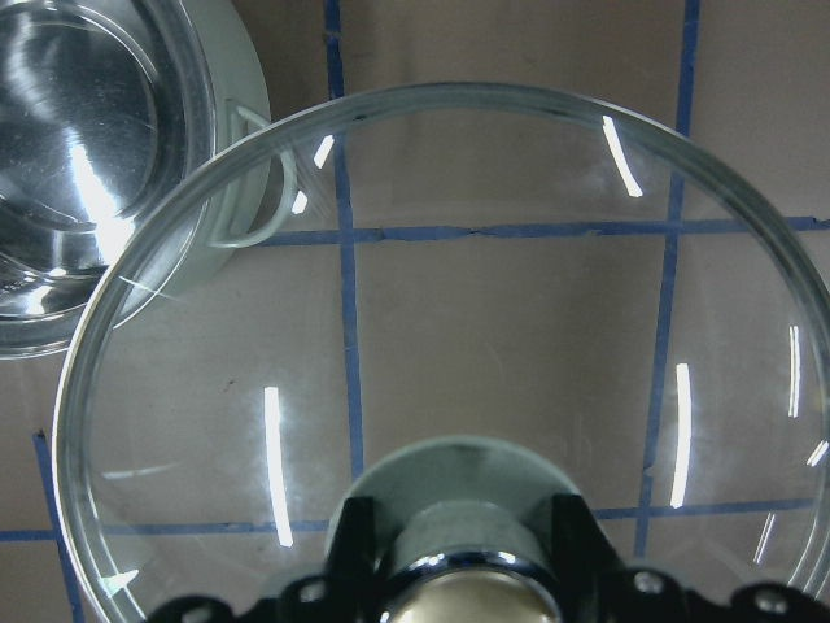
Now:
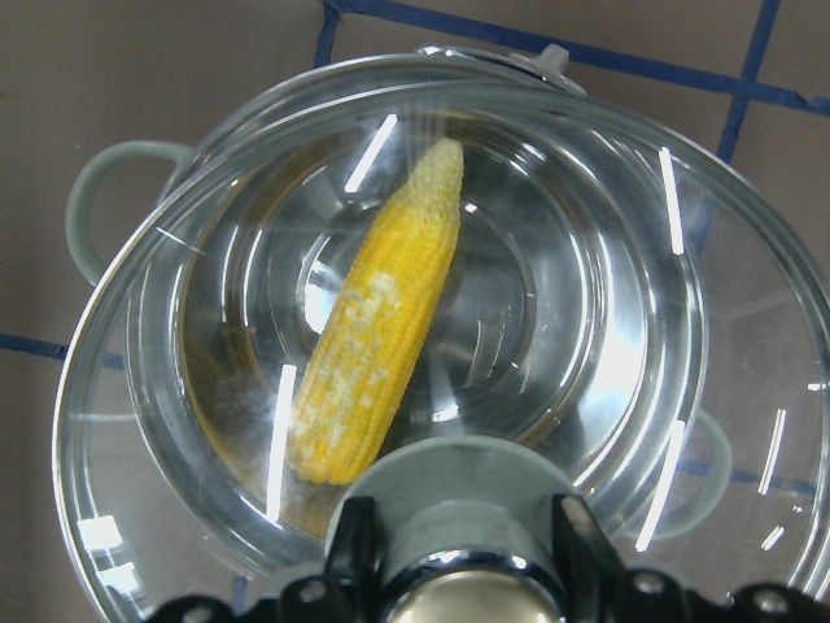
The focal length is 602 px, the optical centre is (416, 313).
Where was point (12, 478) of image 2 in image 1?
out of view
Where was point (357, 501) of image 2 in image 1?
on the gripper
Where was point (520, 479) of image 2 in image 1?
moved
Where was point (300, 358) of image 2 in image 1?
out of view
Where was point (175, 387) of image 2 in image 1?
out of view
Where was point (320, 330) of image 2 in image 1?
out of view
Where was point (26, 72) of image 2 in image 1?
out of view
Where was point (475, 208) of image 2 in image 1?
out of view
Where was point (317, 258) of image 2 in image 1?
out of view
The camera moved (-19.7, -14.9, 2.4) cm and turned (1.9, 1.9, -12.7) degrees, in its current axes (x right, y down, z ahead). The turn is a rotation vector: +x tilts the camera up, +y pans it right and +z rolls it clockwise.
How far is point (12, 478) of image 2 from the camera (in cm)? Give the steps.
In image 1: out of view, so can't triangulate
Depth ≈ 40.8 cm
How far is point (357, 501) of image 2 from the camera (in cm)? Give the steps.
In image 1: it moves with the camera, so can't triangulate
Depth ≈ 14.4 cm
